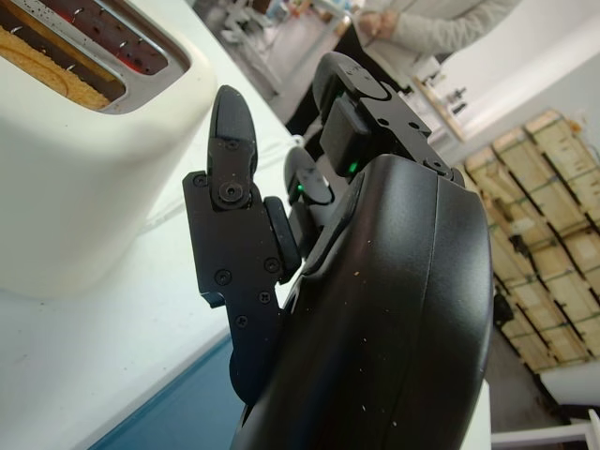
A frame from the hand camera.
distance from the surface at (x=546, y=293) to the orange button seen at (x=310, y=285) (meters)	Not in view
